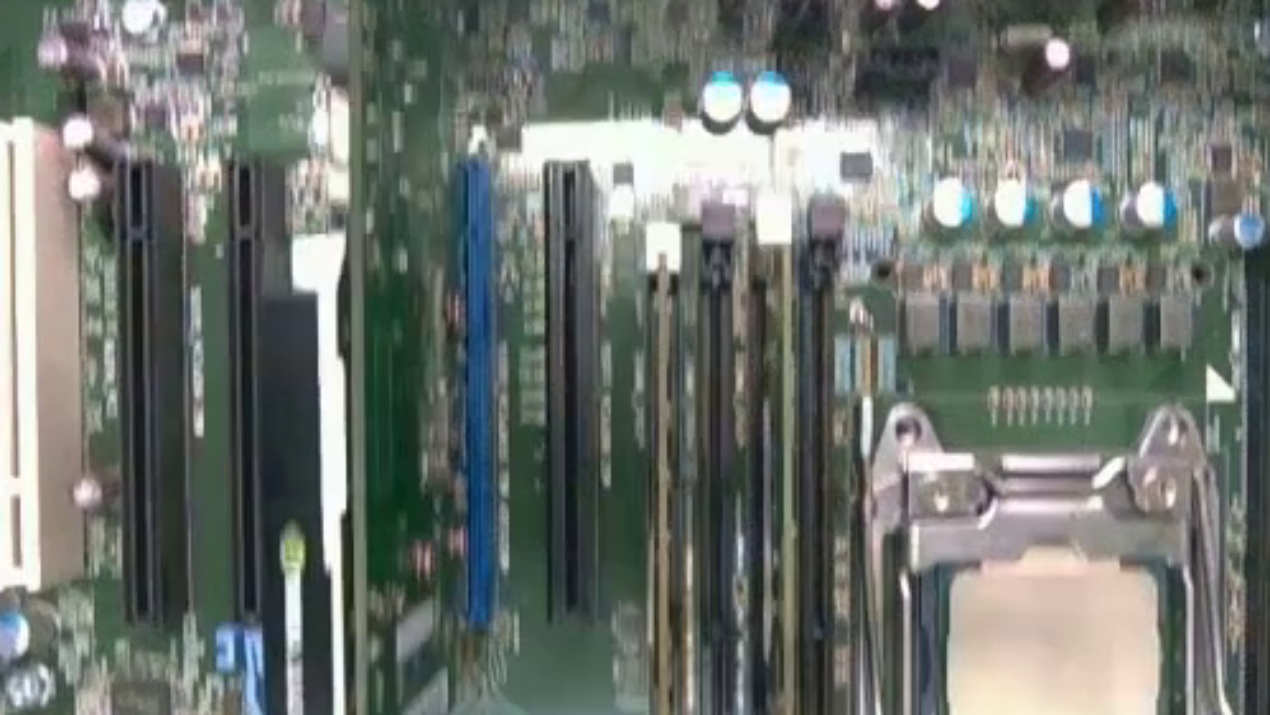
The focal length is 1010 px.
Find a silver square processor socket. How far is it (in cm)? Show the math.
Position in the image: (1054, 662)
Opposite edges: (947, 662), (1160, 675)
Apparent size = √((1160 - 947)² + (675 - 662)²) = 213 px
True size ≈ 4.4 cm
Depth = focal length × true size / apparent size = 1010 × 4.4 / 213 = 20.9 cm
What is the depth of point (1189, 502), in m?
0.206
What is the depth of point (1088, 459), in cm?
20.4
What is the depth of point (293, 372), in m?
0.133
